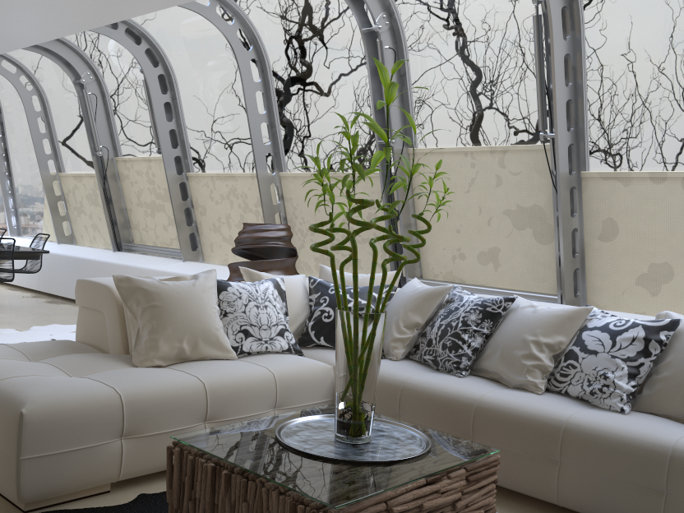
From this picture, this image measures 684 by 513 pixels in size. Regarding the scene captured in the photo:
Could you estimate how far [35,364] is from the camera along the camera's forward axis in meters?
3.57

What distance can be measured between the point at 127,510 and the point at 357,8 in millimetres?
4067

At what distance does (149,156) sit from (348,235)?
20.4ft

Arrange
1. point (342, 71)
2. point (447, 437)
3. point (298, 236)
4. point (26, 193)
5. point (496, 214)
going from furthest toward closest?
1. point (26, 193)
2. point (298, 236)
3. point (342, 71)
4. point (496, 214)
5. point (447, 437)

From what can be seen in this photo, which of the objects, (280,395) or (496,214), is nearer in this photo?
(280,395)

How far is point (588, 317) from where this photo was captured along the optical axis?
12.5 ft

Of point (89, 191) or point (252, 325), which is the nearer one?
point (252, 325)

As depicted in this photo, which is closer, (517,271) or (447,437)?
(447,437)

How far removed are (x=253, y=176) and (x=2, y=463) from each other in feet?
15.9

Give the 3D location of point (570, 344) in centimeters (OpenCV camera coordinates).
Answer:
(117, 45, 374)

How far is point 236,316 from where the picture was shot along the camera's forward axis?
4165 mm

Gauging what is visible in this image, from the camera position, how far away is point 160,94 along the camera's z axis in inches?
312

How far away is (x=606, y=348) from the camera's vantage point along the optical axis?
3.54 m

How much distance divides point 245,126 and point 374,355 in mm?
5031

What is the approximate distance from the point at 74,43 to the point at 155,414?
6.59 metres

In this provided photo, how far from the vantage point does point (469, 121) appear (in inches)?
222

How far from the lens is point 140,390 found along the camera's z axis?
328cm

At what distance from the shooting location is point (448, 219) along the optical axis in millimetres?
5958

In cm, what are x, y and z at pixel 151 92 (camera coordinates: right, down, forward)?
(-205, -176, 784)

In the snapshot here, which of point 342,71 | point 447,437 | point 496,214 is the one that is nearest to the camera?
point 447,437

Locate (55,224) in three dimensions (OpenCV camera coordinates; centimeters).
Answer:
(-409, -46, 1032)

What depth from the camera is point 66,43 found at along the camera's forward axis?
8.58 meters

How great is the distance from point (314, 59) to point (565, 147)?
256 cm
